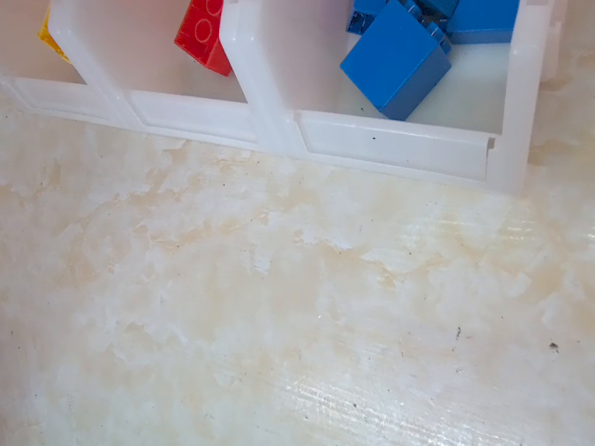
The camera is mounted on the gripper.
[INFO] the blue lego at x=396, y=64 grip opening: 4 centimeters.
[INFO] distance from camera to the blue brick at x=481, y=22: 20 centimeters.
